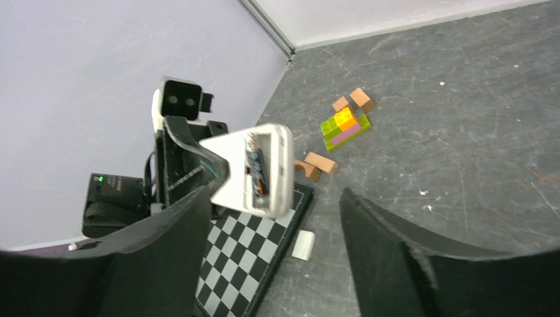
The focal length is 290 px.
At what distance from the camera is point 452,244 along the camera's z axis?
0.252ft

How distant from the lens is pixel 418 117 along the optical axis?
48.3 centimetres

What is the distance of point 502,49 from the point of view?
0.445m

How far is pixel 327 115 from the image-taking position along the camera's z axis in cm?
63.4

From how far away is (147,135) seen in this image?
0.706 meters

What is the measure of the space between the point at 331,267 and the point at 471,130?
0.295 metres

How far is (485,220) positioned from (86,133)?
29.36 inches

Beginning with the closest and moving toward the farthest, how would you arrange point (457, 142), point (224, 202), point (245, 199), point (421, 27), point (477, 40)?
point (245, 199) < point (224, 202) < point (457, 142) < point (477, 40) < point (421, 27)

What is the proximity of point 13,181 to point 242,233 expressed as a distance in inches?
18.31

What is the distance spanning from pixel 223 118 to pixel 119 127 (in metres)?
0.273

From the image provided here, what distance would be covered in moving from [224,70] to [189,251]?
0.766m

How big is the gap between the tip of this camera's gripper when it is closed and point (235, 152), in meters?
0.056

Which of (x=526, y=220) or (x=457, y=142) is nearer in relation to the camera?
(x=526, y=220)

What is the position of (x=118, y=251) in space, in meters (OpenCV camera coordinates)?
(-0.038, 0.022, 0.068)

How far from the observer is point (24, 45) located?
54.2cm

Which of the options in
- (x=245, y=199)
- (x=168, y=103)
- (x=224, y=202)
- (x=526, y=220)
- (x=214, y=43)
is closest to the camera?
(x=245, y=199)

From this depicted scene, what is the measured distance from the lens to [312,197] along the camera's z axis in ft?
1.790

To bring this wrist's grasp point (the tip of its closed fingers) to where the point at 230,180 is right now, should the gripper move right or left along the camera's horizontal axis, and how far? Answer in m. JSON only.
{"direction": "left", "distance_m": 0.032}

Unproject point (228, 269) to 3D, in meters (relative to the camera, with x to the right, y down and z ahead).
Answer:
(-0.101, 0.221, 0.571)

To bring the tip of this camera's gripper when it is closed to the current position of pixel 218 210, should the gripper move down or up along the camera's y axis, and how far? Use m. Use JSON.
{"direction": "down", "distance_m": 0.029}

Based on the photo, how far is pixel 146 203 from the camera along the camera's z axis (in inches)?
12.47

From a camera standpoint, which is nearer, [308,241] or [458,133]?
[458,133]

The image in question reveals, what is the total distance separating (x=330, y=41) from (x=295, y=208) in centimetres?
48.5

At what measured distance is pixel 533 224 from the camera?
0.321 meters

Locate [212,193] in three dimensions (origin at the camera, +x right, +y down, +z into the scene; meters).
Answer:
(-0.049, 0.025, 0.213)

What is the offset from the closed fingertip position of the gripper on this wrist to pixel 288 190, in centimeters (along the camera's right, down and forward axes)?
(0.7, 0.0, 0.9)

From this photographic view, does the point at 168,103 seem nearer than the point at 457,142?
Yes
